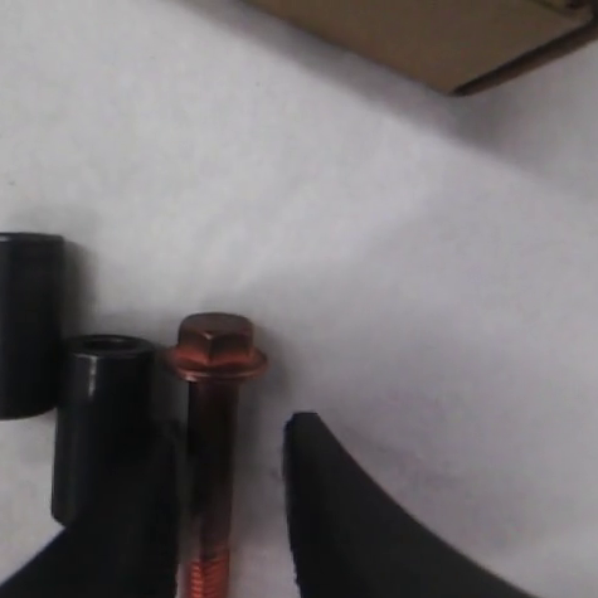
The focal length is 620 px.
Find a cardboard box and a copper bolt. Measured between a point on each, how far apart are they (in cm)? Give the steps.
Cardboard box: at (461, 47), depth ~ 10.0 cm
Copper bolt: at (214, 355), depth ~ 11.2 cm
Gap across the image ~ 6.5 cm
Depth gap = 11.2 - 10.0 = 1.2 cm
Straight-line distance = sqrt(gap across the image**2 + depth gap**2) = sqrt(6.5**2 + 1.2**2) = 6.6 cm
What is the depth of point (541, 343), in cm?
12.9
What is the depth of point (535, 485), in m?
0.13
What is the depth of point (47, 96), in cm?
12.4
